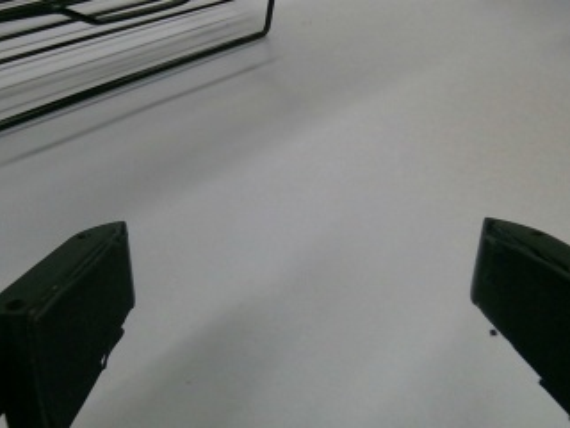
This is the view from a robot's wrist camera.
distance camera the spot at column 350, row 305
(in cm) 15.6 cm
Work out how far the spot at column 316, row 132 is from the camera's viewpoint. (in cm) 21.6 cm
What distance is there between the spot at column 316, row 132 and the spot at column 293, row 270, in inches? 3.5 in
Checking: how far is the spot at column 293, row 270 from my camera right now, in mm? 162 mm
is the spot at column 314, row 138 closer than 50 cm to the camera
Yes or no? yes
